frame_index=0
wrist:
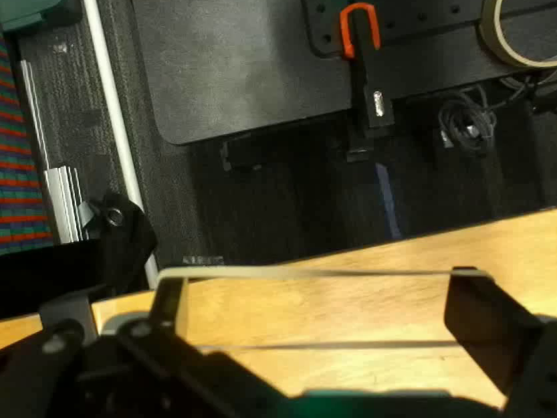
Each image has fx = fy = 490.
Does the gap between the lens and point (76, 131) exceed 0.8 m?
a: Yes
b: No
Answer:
a
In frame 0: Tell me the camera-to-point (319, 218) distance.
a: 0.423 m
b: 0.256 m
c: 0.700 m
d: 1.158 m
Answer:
d
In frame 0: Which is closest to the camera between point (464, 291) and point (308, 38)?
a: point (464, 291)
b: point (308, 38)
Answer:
a
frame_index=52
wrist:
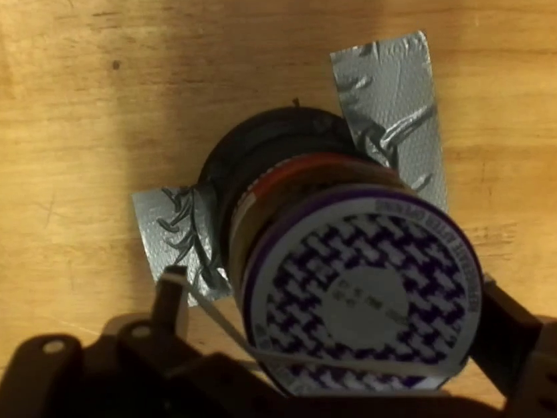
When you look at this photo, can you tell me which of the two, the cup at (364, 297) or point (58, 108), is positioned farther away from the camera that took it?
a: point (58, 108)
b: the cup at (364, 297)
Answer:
a
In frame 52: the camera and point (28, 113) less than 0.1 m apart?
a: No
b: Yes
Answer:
a
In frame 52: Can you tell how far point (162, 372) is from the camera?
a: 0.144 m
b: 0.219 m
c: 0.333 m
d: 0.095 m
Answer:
d
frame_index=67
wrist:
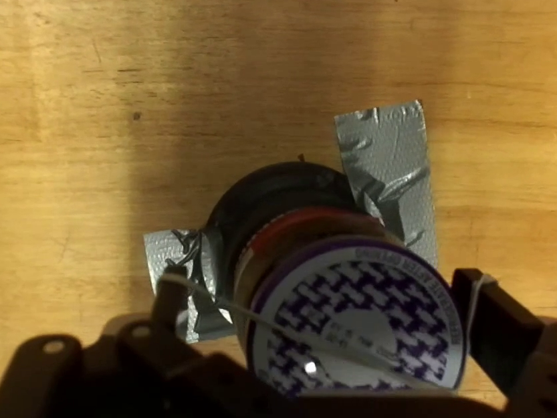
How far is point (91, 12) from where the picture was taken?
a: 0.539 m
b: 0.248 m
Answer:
b
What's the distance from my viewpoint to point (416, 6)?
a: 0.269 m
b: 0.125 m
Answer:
a
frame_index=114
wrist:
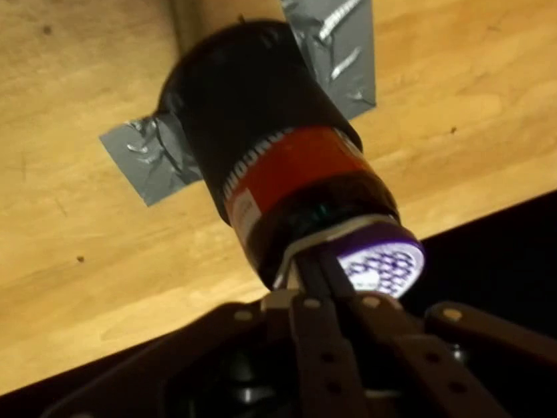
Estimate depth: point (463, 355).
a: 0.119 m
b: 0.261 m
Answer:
a
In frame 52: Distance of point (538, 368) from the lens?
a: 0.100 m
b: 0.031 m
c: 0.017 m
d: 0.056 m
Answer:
a
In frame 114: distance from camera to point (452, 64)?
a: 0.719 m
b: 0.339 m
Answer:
b
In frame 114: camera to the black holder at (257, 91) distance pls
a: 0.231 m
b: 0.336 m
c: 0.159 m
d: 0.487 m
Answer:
a
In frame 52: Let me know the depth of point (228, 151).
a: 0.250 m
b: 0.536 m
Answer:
a
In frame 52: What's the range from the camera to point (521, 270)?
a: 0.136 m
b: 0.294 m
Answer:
b
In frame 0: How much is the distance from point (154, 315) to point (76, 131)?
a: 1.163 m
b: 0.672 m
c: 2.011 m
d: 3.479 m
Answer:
a
